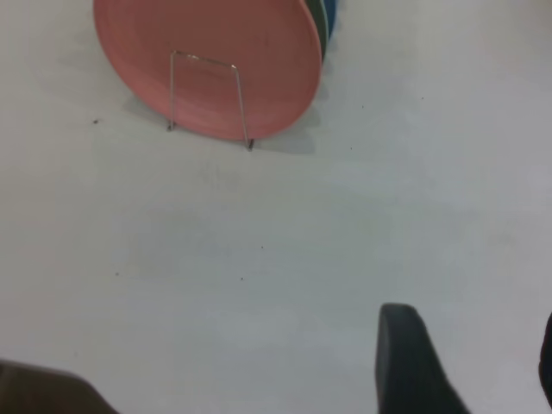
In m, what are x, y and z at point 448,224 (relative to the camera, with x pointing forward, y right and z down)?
(0.494, 0.166, 0.013)

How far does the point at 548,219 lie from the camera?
50.2cm

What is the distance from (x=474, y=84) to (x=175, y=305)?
0.410 metres

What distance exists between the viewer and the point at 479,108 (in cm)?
57.4

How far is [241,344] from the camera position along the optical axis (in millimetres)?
423

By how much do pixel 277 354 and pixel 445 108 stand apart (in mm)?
329

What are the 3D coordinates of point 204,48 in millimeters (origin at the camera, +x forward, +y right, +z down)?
(463, -58, -143)

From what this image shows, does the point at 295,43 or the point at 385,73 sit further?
the point at 385,73

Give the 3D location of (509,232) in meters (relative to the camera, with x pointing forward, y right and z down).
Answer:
(0.493, 0.221, 0.020)

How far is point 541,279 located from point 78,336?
397 mm

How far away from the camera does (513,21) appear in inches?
25.70

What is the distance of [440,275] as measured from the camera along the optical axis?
46.5cm

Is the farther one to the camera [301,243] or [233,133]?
[233,133]

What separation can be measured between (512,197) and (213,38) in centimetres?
32.0

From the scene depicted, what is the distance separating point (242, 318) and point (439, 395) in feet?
1.167

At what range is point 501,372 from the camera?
0.423 metres

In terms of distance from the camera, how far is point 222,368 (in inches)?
16.24

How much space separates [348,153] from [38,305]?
1.040ft

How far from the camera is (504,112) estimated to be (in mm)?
572

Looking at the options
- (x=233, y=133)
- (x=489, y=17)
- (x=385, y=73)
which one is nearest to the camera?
(x=233, y=133)

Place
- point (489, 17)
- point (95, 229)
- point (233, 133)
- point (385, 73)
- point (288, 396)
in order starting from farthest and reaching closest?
point (489, 17), point (385, 73), point (233, 133), point (95, 229), point (288, 396)

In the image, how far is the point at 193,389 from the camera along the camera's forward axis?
40.3 centimetres

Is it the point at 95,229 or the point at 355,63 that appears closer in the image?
the point at 95,229
